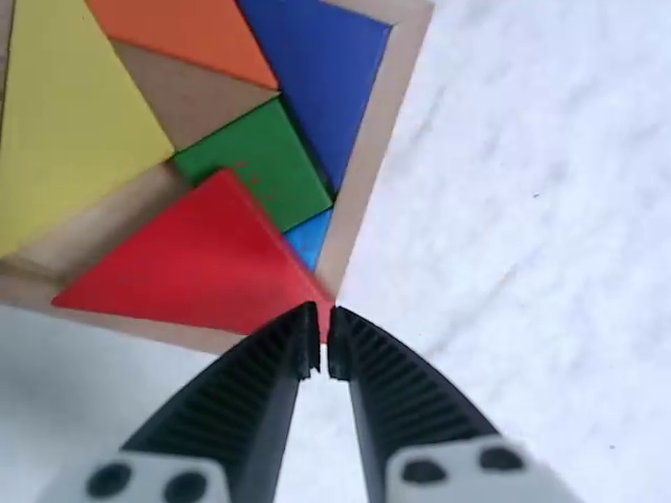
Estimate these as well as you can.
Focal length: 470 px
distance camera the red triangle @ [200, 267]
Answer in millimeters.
152 millimeters
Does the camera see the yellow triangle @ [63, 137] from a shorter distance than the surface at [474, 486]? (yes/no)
no
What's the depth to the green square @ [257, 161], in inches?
5.7 inches
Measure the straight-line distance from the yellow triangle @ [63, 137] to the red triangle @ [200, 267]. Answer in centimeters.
5.4 centimeters
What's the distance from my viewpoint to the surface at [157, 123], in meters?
0.140 meters
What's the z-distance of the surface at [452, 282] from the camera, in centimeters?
16.5 centimeters
